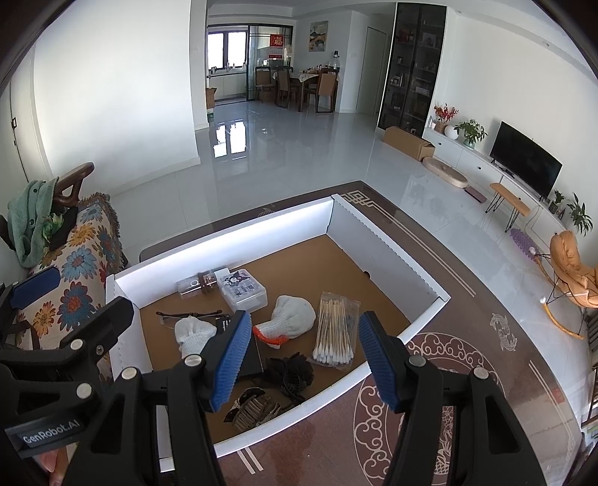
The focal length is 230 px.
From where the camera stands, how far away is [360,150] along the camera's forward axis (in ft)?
8.191

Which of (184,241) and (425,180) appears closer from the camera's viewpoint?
(184,241)

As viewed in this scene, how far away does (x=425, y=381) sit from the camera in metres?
0.062

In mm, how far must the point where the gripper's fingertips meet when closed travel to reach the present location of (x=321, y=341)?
243

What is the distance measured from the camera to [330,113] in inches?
149.75

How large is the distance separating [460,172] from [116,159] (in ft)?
12.277

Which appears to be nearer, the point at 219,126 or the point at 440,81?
the point at 440,81

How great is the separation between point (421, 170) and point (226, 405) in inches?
111.63

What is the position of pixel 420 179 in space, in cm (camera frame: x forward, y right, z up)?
(213.9, 126.4, 81.9)

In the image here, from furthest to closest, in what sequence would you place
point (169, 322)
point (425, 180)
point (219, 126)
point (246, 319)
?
point (219, 126)
point (425, 180)
point (169, 322)
point (246, 319)

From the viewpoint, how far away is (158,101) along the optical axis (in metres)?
1.292

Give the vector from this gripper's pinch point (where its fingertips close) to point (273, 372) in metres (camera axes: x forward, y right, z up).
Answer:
(0.173, -0.045, -0.134)

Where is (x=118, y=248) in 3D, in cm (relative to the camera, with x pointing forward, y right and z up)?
(86.2, -91.1, 3.7)

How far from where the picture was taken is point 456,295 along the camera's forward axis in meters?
0.443

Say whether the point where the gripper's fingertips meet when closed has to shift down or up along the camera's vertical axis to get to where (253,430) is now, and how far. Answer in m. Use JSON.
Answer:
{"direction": "down", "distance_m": 0.147}

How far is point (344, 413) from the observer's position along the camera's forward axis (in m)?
0.280

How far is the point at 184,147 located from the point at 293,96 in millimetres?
3232

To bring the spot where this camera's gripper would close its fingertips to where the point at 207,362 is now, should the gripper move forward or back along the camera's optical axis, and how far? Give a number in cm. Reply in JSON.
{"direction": "back", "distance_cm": 5.4}

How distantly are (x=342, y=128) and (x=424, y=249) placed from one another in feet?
10.522

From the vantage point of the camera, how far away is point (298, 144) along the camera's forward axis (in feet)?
7.906

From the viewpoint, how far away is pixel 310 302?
41.9 centimetres

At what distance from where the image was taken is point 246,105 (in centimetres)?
401.1

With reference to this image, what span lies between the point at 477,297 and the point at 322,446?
0.479 meters

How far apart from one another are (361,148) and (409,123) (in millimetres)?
1061

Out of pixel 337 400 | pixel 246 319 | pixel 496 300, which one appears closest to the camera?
pixel 246 319

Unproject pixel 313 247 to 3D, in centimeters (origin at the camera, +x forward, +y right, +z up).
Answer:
(51.5, 2.3, 1.8)

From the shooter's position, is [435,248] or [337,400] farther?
[435,248]
